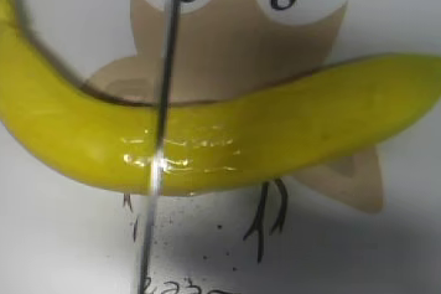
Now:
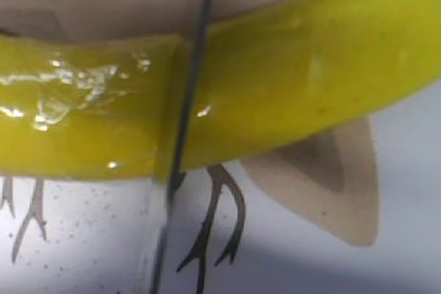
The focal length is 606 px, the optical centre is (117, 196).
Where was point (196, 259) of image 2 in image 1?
[256, 231]
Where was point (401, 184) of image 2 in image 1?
[398, 167]
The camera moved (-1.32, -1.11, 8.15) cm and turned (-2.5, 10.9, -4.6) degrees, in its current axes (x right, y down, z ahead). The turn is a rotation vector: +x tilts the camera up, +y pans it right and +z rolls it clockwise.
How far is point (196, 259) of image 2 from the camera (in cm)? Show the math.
In image 1: (256, 231)
Lens distortion: small
Without the rotation = (256, 231) rotated by (2.5, -10.9, 4.6) degrees = (136, 210)
Disparity in x = 136 - 196 = -60 px
Pixels from centre = 136 - 117 = 19 px
Depth = (focal length * move right - pixels from centre * move ahead) / disparity = (606 * (-1.32) - 19 * 8.15) / (-60) = (-799.92 - 154.85) / (-60) = -954.77 / (-60) = 15.9 cm
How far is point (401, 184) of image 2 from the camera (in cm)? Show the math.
In image 1: (398, 167)
Lens distortion: small
Without the rotation = (398, 167) rotated by (2.5, -10.9, 4.6) degrees = (271, 160)
Disparity in x = 271 - 401 = -130 px
Pixels from centre = 271 - 117 = 154 px
Depth = (focal length * move right - pixels from centre * move ahead) / disparity = (606 * (-1.32) - 154 * 8.15) / (-130) = (-799.92 - 1255.1) / (-130) = -2055.02 / (-130) = 15.8 cm
